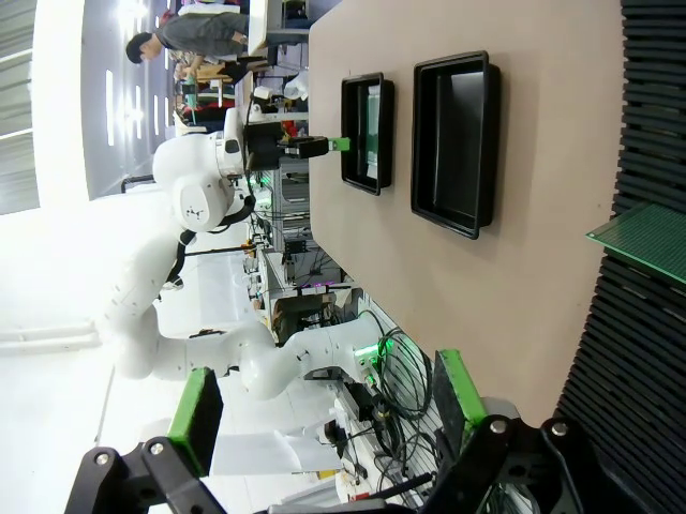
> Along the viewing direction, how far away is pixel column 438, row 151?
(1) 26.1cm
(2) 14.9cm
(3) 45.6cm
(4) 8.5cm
3
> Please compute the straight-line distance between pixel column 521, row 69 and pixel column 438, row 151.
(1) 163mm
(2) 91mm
1
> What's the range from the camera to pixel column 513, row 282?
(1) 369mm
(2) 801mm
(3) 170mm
1
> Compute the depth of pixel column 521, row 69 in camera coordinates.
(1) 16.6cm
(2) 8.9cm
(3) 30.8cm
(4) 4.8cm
3
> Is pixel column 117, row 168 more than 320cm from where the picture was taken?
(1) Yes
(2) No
1
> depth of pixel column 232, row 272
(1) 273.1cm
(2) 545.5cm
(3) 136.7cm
1
